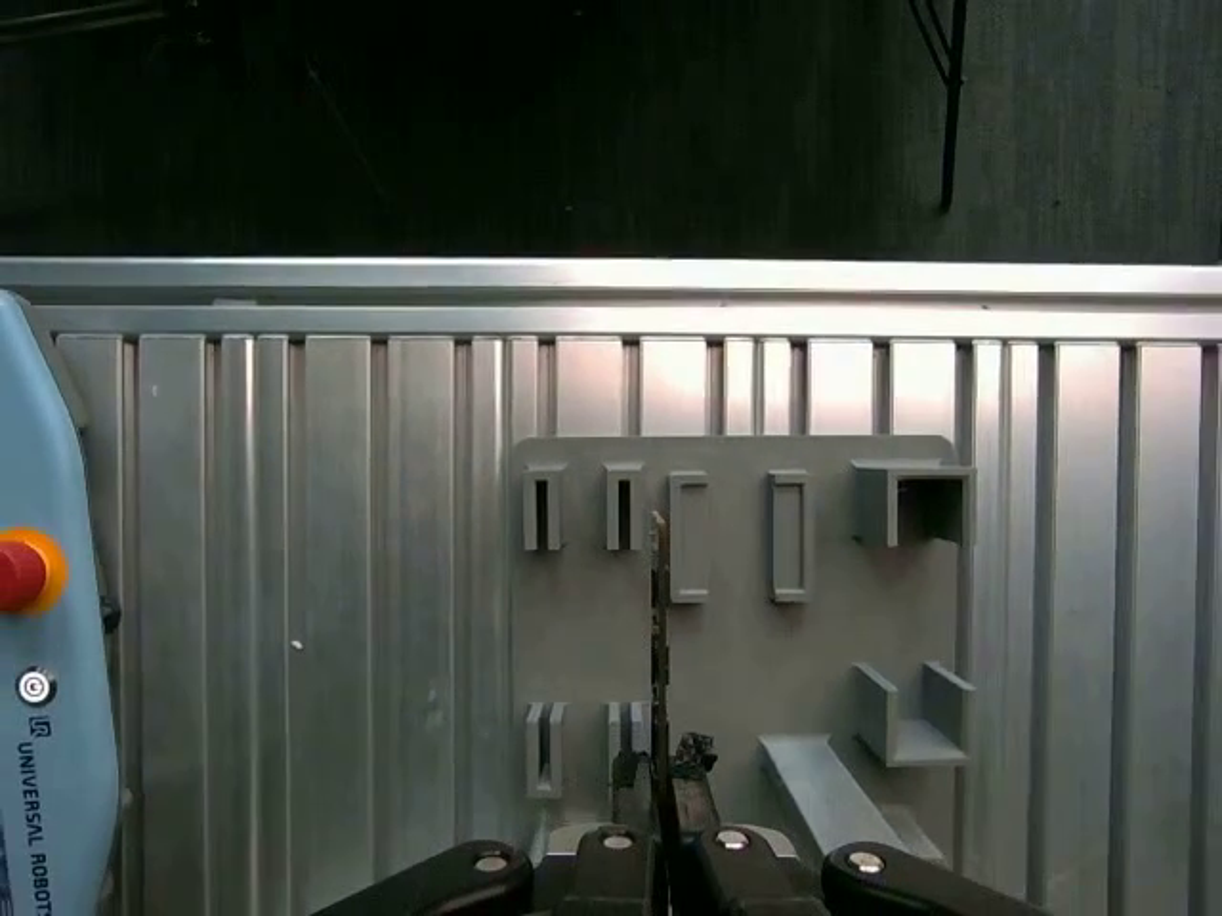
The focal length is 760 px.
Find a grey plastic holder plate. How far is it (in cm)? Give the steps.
Pixel: (783, 602)
Endpoints: (512, 645), (953, 645)
Apparent span = 953 − 512 = 441 px
Actual span ≈ 20.6 cm
Depth = focal length × actual span / apparent span = 760 × 20.6 / 441 = 35.5 cm
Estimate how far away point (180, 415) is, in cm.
35.4
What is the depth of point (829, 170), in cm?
116.1
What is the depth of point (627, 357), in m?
0.360
